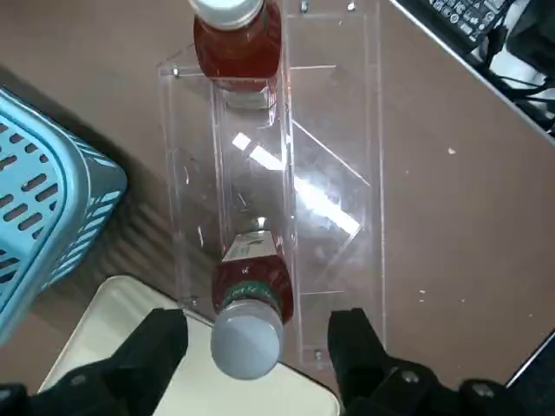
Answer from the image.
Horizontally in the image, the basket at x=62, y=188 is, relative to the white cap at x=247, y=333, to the left.
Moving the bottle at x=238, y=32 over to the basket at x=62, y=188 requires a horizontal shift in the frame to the left.
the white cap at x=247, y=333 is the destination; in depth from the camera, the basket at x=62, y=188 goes closer
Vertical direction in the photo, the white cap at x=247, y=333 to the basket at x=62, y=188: up.
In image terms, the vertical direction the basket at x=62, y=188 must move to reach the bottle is up.
